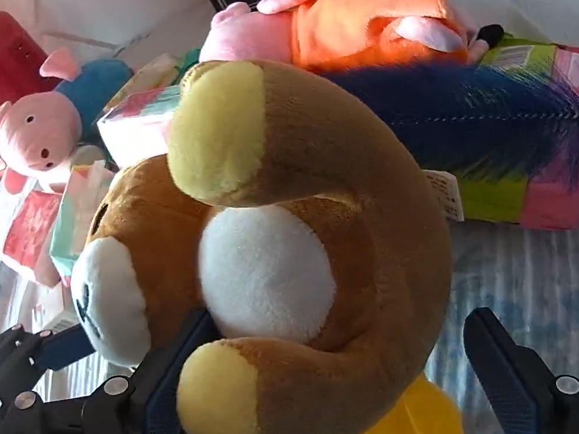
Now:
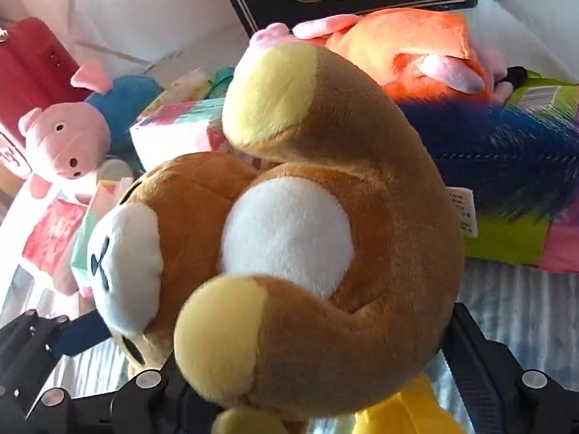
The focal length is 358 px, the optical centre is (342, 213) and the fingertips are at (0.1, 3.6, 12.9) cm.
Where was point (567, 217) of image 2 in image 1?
[547, 174]
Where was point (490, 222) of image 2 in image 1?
[470, 182]
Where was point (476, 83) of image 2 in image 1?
[454, 41]
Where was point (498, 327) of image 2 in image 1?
[481, 286]
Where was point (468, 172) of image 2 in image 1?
[445, 135]
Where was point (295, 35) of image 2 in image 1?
[260, 10]
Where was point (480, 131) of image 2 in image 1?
[455, 92]
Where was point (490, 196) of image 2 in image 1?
[468, 157]
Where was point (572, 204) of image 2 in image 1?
[551, 162]
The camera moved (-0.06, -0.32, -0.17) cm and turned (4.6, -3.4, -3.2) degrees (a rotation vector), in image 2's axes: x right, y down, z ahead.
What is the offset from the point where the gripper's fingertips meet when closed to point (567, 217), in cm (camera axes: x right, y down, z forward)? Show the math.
Match in image 1: (547, 174)
Lens distortion: too large to triangulate
Depth ≈ 14.6 cm
Right of the camera ≈ 10.8 cm
Down from the camera ≈ 0.2 cm
Offset = (right, down, depth) − fingertips = (10.8, 0.2, 14.6) − (0.1, 3.6, 12.9) = (10.7, -3.4, 1.7) cm
Is that point where the fingertips would close? no
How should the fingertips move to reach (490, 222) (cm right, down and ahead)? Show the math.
Match in image 1: (470, 182)
Lens distortion: small
With the camera's turn undone = (470, 182) rotated by (-4.6, 3.4, 3.2) degrees = (495, 218)
Parallax in x = 495 − 490 = 5 px, too small to triangulate
Depth ≈ 16.2 cm
Right of the camera ≈ 7.2 cm
Down from the camera ≈ 0.5 cm
Offset = (right, down, depth) − fingertips = (7.2, 0.5, 16.2) − (0.1, 3.6, 12.9) = (7.1, -3.1, 3.3) cm
Is that point where the fingertips would close? no
